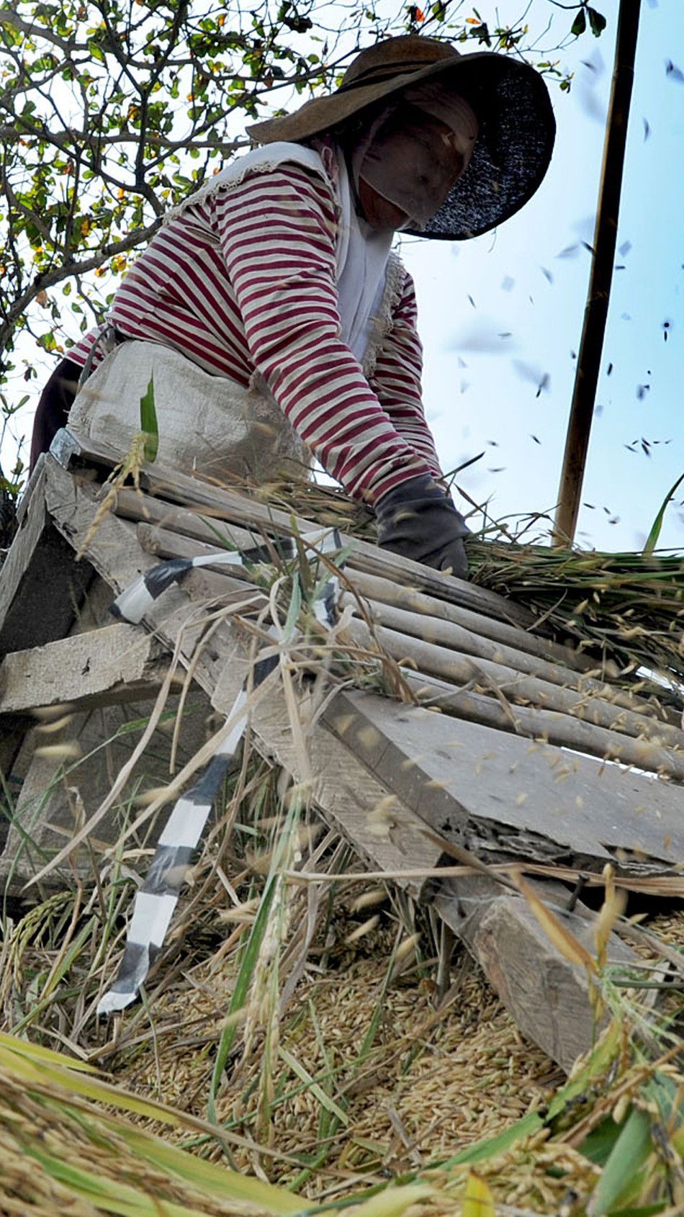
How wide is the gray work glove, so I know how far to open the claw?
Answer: About 0.10 m.
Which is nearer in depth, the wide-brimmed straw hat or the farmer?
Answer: The farmer.
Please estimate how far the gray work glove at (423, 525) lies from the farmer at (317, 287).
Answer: About 0.35 m.
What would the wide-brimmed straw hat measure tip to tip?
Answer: Around 0.47 m long.
